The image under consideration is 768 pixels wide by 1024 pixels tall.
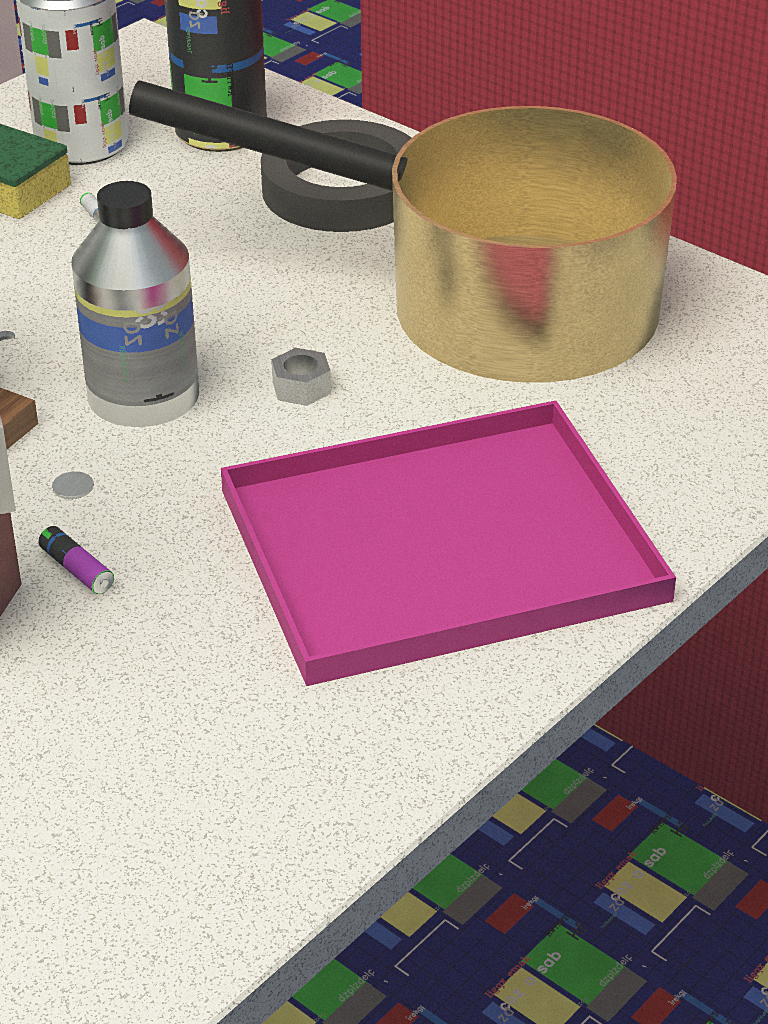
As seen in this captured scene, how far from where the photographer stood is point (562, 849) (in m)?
1.961

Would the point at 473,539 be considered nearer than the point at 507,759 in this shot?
No

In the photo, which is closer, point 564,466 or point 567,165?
point 564,466

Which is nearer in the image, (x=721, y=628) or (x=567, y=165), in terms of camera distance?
(x=567, y=165)

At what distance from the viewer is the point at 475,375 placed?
3.986 feet

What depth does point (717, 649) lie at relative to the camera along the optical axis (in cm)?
191.2

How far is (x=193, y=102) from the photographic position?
4.054ft

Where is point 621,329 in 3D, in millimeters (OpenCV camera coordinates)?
(141, -108, 1205)

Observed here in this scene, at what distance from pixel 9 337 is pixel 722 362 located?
17.14 inches

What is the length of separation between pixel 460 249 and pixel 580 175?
168 millimetres

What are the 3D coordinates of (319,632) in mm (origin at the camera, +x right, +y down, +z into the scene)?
(-33, 61, 1034)

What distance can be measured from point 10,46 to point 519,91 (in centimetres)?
43.8

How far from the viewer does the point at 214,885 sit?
90.8cm

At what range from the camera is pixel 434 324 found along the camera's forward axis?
3.978 ft

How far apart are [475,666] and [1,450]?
257 mm

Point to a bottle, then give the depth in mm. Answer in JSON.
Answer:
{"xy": [135, 312], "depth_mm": 1127}

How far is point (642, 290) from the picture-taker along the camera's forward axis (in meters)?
1.201

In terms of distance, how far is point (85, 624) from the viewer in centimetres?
104.4

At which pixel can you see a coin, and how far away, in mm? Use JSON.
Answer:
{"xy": [72, 485], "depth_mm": 1131}
